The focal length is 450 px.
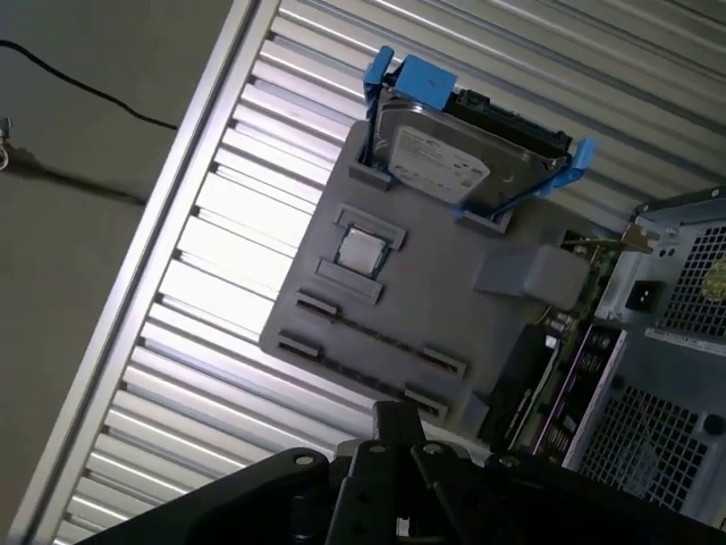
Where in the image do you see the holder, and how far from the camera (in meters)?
[431, 308], 0.369 meters

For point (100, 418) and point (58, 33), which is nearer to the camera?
point (100, 418)

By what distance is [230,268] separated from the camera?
0.373 metres

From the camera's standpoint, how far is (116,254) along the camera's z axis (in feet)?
3.764

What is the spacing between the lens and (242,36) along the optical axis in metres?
0.374

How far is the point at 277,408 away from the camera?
37.5 centimetres

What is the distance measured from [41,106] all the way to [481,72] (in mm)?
1238

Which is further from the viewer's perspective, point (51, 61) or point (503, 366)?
point (51, 61)

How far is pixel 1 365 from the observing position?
116.0 cm

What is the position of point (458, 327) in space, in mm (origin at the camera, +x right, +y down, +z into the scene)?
(78, 41, 369)

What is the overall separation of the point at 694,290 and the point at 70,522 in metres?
0.514

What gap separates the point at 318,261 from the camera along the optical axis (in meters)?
0.359

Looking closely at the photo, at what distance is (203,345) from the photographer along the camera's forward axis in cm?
37.4

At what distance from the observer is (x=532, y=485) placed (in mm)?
100

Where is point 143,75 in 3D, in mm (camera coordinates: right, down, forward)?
(-565, -518, 1137)

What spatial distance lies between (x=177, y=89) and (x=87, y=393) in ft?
3.264

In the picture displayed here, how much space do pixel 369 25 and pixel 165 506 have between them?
387 millimetres
